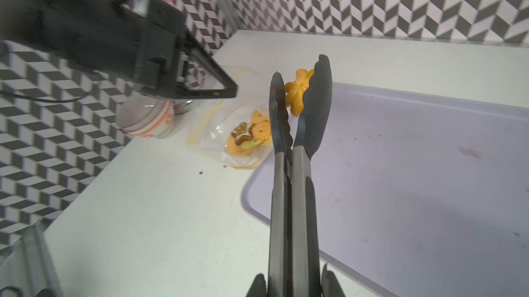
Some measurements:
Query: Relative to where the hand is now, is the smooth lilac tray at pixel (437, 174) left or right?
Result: The smooth lilac tray at pixel (437, 174)? right.
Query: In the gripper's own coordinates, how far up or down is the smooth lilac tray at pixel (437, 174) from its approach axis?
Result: The up/down offset of the smooth lilac tray at pixel (437, 174) from the tool axis, in the gripper's own frame, is 3.6 cm down.
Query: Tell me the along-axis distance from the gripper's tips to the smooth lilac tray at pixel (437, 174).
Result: The smooth lilac tray at pixel (437, 174) is 16.4 cm ahead.
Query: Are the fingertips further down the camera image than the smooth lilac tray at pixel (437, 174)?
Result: Yes.
